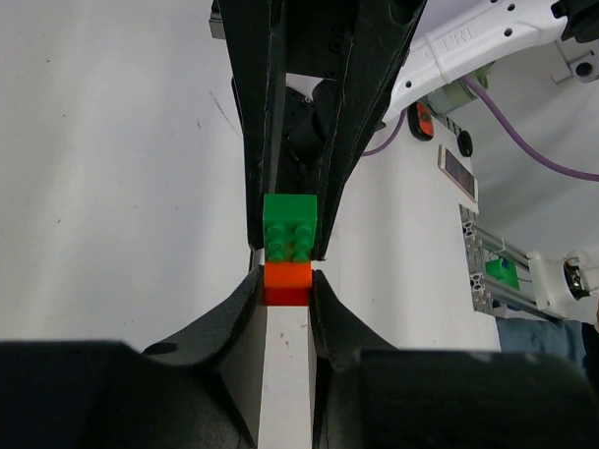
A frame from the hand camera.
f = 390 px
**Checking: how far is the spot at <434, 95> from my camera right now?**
0.920 metres

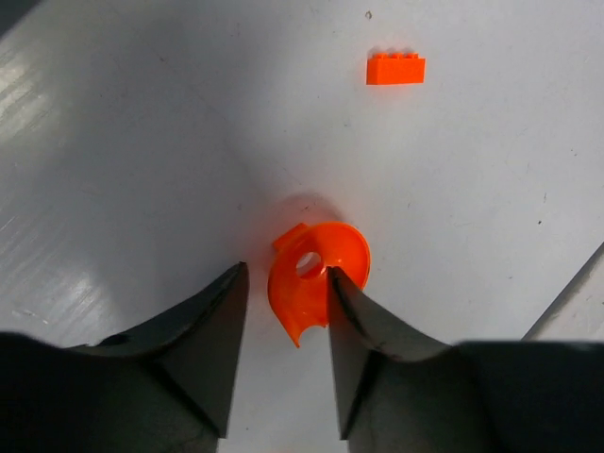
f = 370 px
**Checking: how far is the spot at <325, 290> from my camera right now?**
0.164 metres

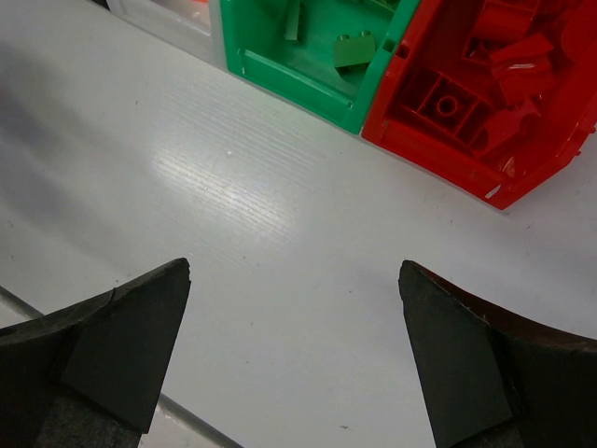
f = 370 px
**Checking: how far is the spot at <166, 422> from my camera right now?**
0.411 metres

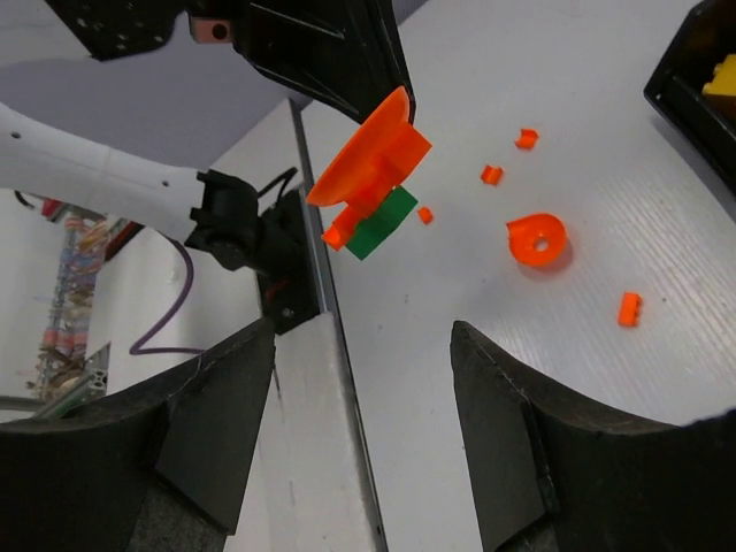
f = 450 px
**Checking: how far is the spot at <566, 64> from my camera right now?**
0.439 metres

